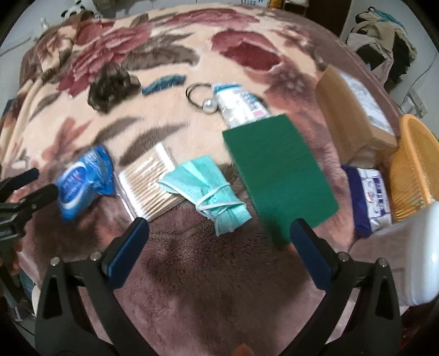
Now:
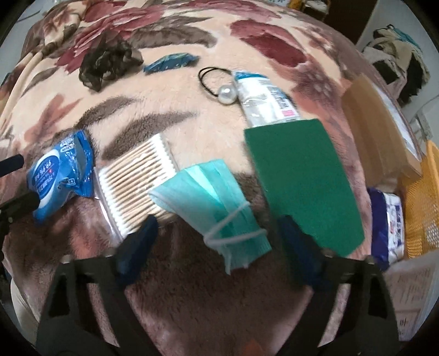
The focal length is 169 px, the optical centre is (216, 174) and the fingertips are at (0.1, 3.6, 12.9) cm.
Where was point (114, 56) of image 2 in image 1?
[116, 82]
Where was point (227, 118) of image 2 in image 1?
[211, 124]
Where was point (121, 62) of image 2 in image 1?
[122, 87]
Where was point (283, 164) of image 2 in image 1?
[254, 153]
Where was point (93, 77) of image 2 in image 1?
[100, 101]
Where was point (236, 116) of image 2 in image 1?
[218, 122]
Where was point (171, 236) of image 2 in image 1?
[176, 216]
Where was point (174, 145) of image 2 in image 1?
[173, 149]
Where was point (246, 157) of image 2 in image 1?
[227, 152]
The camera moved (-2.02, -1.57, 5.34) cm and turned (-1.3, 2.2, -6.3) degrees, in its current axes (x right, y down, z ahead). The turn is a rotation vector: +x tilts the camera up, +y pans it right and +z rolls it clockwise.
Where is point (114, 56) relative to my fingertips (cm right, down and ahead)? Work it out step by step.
Same point in image 1: (116, 82)
Lens distortion: too large to triangulate
Depth by eye ~ 16.5 cm
Right of the camera ~ -14.8 cm
Down from the camera ~ -17.2 cm
Offset = (right, down, depth) - fingertips = (-14.8, -17.2, 16.5) - (0.1, 3.6, 12.9) = (-14.9, -20.8, 3.6) cm
Would closing now pinch that exact spot? no
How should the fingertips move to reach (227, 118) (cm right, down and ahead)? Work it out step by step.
Same point in image 1: (211, 124)
Lens distortion: small
Without the rotation = (211, 124) rotated by (1.3, -2.2, 6.3) degrees = (210, 119)
Shift in x = 210 - 227 = -17 px
Pixels from centre = 210 - 216 = -6 px
Depth = (focal length * move right - pixels from centre * move ahead) / shift = (169 * (-2.02) - (-6) * 5.34) / (-17) = (-341.38 - (-32.04)) / (-17) = -309.34 / (-17) = 18.2 cm
Right of the camera ~ 1.2 cm
Down from the camera ~ -6.3 cm
Offset = (right, down, depth) - fingertips = (1.2, -6.3, 18.2) - (0.1, 3.6, 12.9) = (1.1, -9.9, 5.3) cm
Would closing now pinch that exact spot? no
